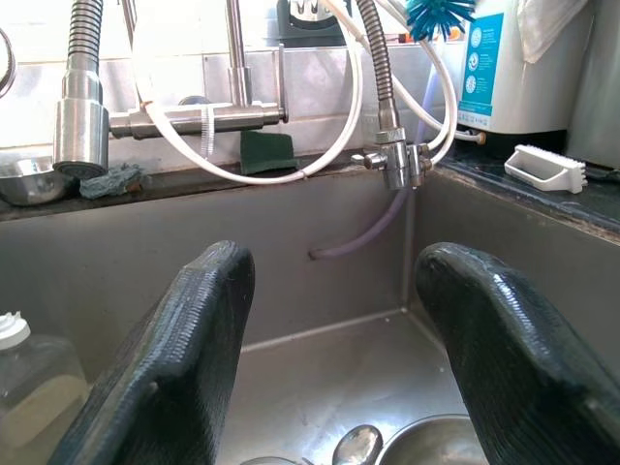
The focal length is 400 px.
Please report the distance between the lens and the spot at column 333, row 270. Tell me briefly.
The distance from the camera to the spot at column 333, row 270 is 0.497 metres.
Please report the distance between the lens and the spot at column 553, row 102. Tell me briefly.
The distance from the camera to the spot at column 553, row 102 is 0.402 metres.
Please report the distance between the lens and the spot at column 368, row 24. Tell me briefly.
The distance from the camera to the spot at column 368, row 24 is 0.308 metres.
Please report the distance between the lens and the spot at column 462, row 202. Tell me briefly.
The distance from the camera to the spot at column 462, row 202 is 0.401 metres.
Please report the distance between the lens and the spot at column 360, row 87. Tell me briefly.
The distance from the camera to the spot at column 360, row 87 is 0.461 metres.
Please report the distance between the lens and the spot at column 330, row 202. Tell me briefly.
The distance from the camera to the spot at column 330, row 202 is 0.459 metres.
